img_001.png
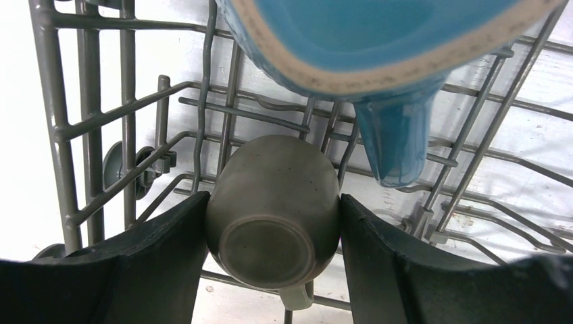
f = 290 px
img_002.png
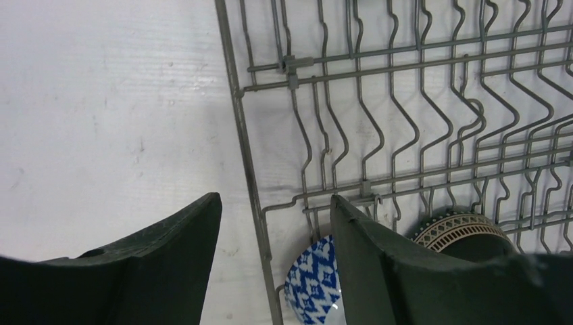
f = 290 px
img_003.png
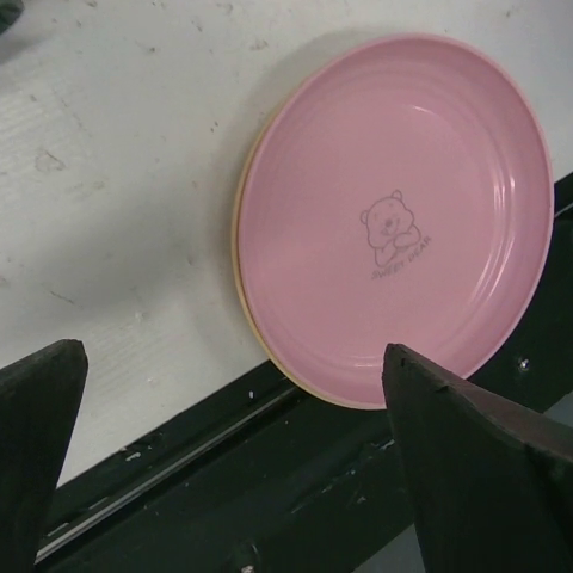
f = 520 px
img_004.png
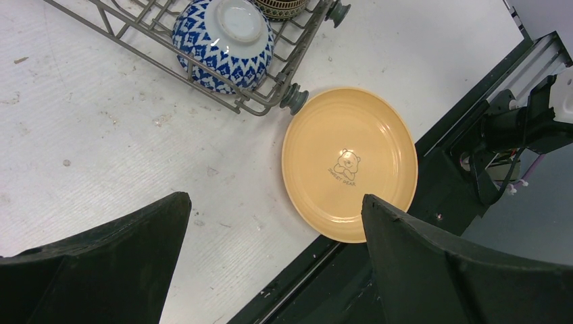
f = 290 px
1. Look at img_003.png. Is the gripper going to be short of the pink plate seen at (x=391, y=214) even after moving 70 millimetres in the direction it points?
yep
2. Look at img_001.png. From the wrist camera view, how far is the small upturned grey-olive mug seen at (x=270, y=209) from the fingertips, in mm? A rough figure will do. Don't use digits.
forty-one millimetres
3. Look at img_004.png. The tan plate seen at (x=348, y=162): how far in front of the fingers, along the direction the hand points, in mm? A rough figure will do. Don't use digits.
one hundred seventy-four millimetres
